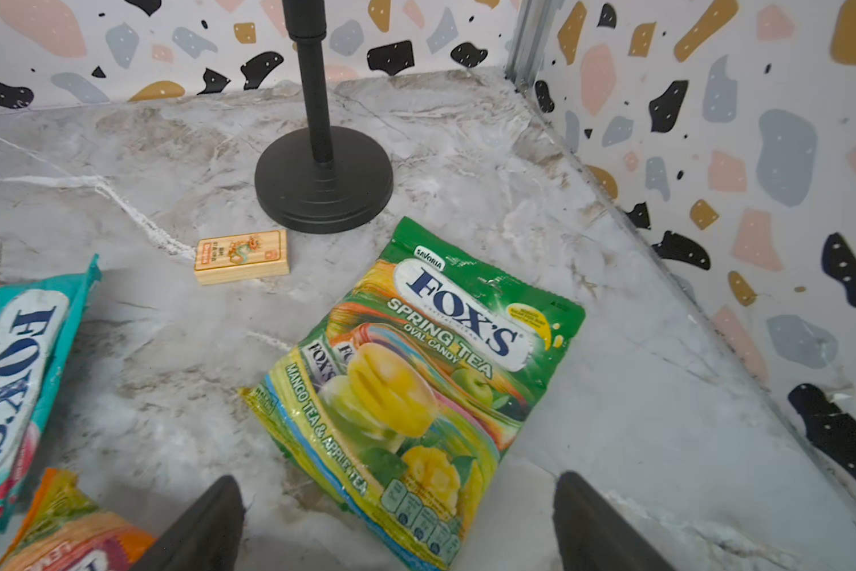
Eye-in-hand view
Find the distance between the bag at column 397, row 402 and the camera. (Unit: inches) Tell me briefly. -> The estimated depth of the bag at column 397, row 402 from the camera is 7.5 inches.
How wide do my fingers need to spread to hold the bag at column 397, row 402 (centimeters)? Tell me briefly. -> Side to side, the width of the bag at column 397, row 402 is about 11.8 centimeters.
